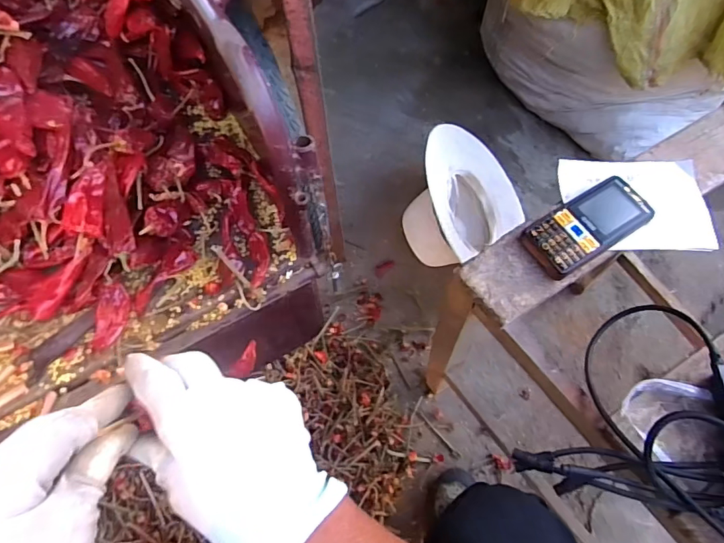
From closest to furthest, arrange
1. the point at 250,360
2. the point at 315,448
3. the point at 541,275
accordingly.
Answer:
the point at 250,360, the point at 541,275, the point at 315,448

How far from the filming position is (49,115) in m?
0.506

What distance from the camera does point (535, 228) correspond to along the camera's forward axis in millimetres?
441

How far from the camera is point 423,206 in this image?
2.804ft

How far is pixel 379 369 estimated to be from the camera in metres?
0.823

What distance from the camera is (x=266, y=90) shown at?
343 millimetres

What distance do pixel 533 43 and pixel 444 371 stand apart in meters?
0.633

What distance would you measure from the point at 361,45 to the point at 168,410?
1.161 m

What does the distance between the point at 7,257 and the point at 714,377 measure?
66.1 centimetres

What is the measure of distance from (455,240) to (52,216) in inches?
20.74

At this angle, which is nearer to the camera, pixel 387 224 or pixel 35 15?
pixel 35 15

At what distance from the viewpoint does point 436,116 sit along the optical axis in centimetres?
109.2

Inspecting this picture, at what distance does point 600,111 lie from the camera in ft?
3.152

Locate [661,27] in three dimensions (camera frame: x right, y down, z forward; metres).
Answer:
(0.455, -0.371, 0.687)

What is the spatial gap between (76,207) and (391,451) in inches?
21.96

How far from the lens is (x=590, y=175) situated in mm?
474

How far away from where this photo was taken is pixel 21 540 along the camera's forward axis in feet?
0.779

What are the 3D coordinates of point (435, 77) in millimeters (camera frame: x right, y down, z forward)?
(184, -482, 1153)

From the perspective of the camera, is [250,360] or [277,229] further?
[277,229]

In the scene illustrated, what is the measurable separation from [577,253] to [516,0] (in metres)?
0.548

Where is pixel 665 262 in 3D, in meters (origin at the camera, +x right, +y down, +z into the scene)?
(0.580, -0.018, 0.878)

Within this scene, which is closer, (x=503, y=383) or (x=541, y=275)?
(x=541, y=275)

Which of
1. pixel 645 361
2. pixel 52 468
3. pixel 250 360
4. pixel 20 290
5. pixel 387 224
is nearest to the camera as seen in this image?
pixel 52 468
